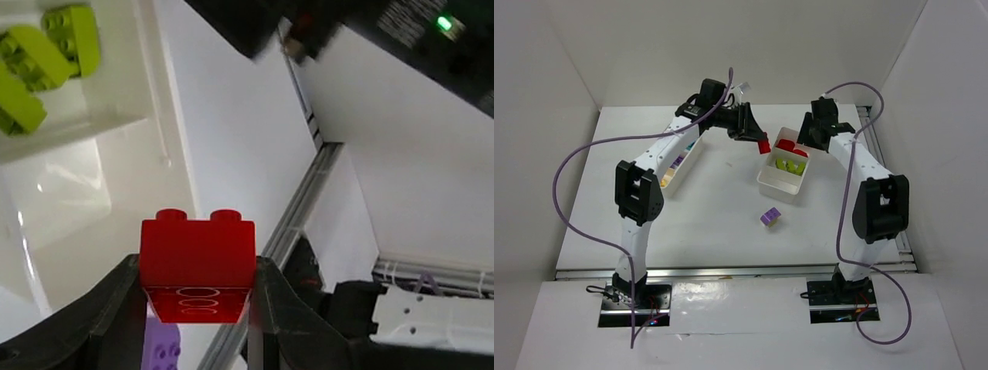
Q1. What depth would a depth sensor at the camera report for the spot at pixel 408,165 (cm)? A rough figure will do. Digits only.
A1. 76

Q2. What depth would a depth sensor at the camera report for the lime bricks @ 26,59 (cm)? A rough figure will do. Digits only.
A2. 30

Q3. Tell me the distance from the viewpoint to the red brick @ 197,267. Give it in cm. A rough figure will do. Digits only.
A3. 13

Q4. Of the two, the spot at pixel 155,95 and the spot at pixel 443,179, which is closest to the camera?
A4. spot at pixel 155,95

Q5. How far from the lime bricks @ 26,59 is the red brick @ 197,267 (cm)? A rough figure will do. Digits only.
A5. 23

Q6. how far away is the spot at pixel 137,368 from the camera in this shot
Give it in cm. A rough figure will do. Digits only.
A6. 13

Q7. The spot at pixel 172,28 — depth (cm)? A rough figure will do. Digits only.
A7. 46

